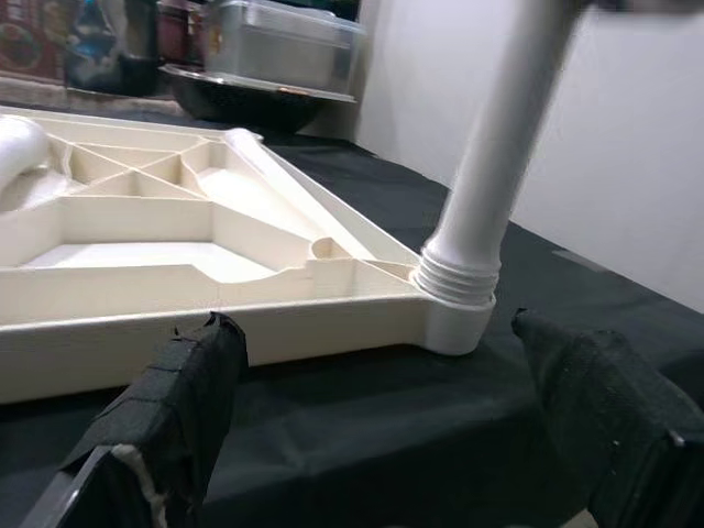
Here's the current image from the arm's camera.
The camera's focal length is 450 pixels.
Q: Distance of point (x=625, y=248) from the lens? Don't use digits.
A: fifty-two centimetres
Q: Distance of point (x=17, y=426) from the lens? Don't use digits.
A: seventeen centimetres
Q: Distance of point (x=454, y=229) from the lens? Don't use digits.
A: twenty-seven centimetres
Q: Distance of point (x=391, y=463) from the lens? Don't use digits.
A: twenty centimetres
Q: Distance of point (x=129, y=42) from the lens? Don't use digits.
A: one hundred two centimetres
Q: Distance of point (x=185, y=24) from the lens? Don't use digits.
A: one hundred five centimetres
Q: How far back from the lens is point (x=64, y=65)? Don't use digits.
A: ninety-nine centimetres
